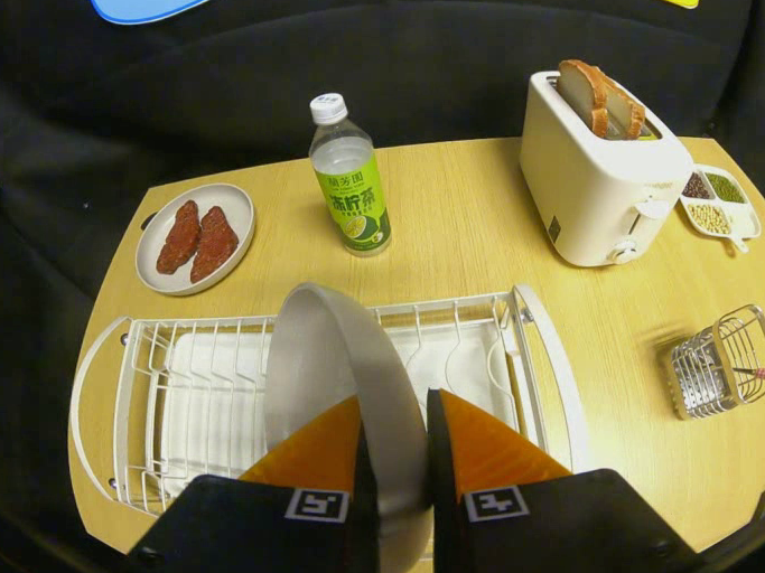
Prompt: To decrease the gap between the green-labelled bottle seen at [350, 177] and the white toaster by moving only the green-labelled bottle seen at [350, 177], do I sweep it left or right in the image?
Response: right

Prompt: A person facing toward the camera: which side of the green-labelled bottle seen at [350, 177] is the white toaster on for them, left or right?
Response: left

